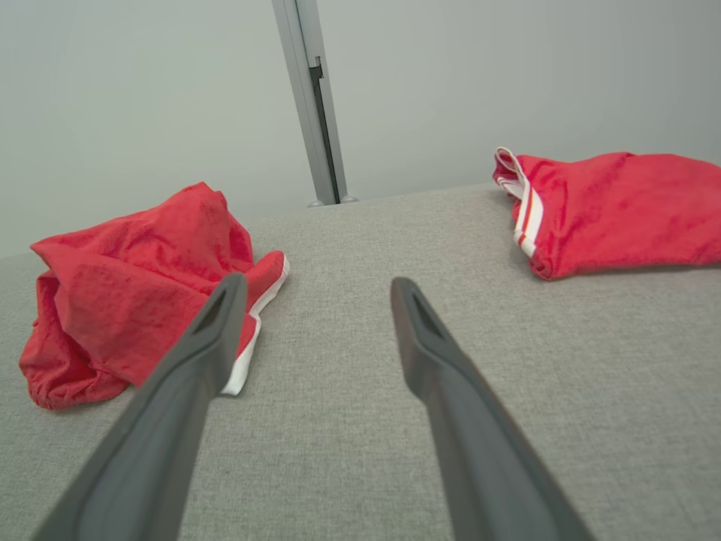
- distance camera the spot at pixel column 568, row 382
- around 21.4 centimetres
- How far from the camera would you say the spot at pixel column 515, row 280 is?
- around 28.2 centimetres
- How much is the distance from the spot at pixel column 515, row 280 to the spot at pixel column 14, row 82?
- around 91.8 centimetres
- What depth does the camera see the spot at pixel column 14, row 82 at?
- around 60.9 centimetres
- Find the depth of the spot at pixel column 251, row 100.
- around 63.1 centimetres
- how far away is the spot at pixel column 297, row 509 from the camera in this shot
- around 17.4 centimetres
